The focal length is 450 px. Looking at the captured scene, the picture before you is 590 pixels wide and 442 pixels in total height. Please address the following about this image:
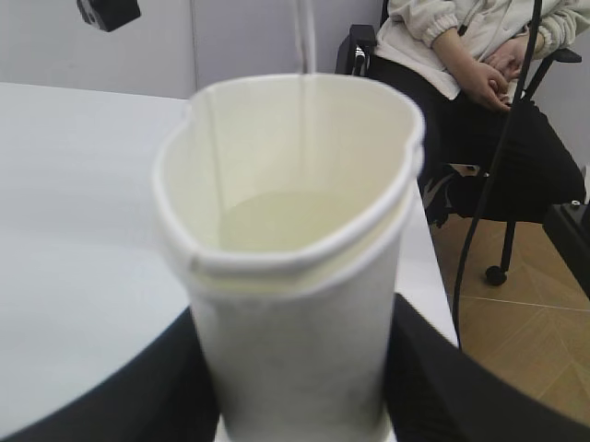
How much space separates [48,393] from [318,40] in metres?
1.451

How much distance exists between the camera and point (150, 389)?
76 millimetres

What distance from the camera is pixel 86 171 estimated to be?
441 millimetres

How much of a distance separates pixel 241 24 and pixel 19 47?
2.915ft

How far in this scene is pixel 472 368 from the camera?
0.080 metres

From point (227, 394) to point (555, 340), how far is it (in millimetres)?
1311

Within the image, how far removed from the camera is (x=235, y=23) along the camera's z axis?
1469mm

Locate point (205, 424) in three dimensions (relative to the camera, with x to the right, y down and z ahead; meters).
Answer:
(-0.019, 0.047, 0.099)

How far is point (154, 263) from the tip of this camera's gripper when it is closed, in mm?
241

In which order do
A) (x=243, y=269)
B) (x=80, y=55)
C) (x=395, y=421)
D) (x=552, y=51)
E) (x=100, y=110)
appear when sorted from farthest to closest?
(x=552, y=51), (x=80, y=55), (x=100, y=110), (x=395, y=421), (x=243, y=269)

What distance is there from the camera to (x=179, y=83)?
1.386 metres

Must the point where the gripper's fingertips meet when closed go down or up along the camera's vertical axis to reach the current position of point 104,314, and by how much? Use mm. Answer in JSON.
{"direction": "down", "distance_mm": 38}

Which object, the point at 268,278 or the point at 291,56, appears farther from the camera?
the point at 291,56

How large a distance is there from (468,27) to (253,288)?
4.098ft

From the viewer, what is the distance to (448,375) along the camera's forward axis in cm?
7.8

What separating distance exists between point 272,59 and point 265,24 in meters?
0.114

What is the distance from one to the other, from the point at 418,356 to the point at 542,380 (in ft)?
3.898

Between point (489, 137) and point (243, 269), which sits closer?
point (243, 269)

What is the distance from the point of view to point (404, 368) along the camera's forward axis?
0.305 feet

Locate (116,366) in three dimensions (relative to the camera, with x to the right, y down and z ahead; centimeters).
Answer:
(-10.2, 9.1, 26.1)

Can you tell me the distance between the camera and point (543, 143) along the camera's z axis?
1.065m

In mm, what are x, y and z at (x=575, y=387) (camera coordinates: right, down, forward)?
(650, 421, 1059)

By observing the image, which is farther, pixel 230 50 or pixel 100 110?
pixel 230 50

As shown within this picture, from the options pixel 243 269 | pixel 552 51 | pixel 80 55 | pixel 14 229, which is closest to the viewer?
pixel 243 269

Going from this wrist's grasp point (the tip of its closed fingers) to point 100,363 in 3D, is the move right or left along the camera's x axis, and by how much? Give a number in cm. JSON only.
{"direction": "left", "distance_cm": 11.4}

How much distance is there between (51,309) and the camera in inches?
11.51

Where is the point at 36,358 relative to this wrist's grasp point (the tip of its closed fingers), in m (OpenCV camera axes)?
(-0.149, 0.055, 0.140)
